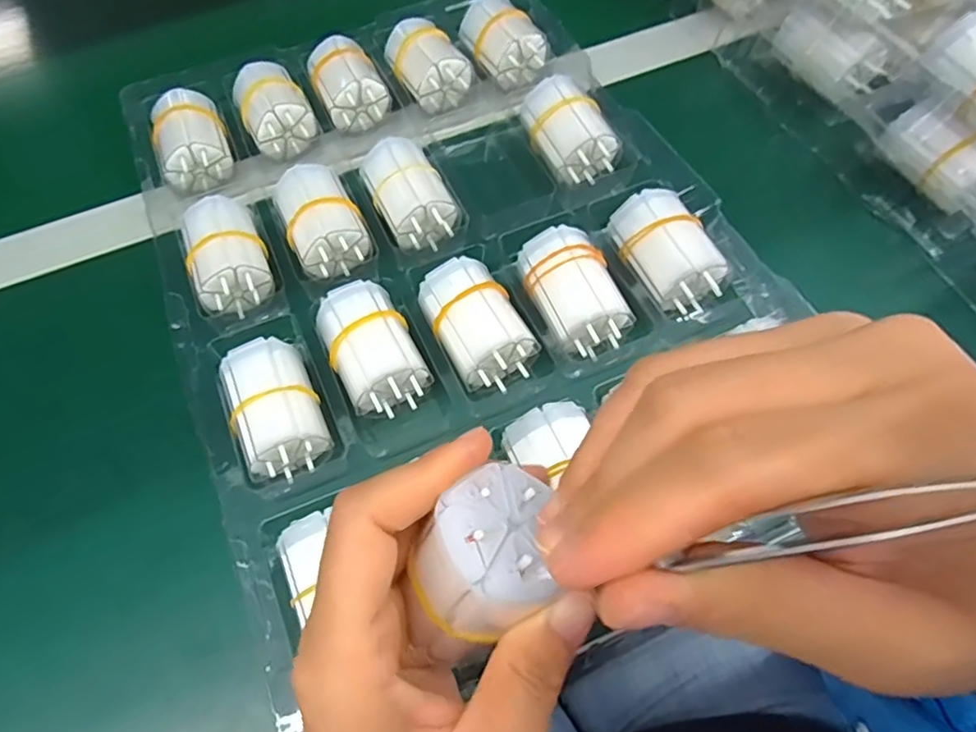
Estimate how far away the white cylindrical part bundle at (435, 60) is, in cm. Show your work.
Endpoints: (395, 25), (461, 102)
Actual span: about 6.6 cm
Span in the image = sqrt((461 - 395)^2 + (102 - 25)^2) = 101 px
Focal length: about 600 px
Depth = focal length * actual span / span in the image = 600 * 6.6 / 101 = 39.2 cm
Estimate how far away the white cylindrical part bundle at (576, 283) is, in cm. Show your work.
Endpoints: (549, 227), (617, 348)
Actual span: about 6.9 cm
Span in the image = sqrt((617 - 549)^2 + (348 - 227)^2) = 139 px
Depth = focal length * actual span / span in the image = 600 * 6.9 / 139 = 29.8 cm
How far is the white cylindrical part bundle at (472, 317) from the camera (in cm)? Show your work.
Endpoints: (432, 270), (506, 391)
Actual span: about 6.9 cm
Span in the image = sqrt((506 - 432)^2 + (391 - 270)^2) = 142 px
Depth = focal length * actual span / span in the image = 600 * 6.9 / 142 = 29.2 cm
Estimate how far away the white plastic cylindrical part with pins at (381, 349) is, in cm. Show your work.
Endpoints: (332, 289), (393, 417)
Actual span: about 6.9 cm
Span in the image = sqrt((393 - 332)^2 + (417 - 289)^2) = 142 px
Depth = focal length * actual span / span in the image = 600 * 6.9 / 142 = 29.2 cm
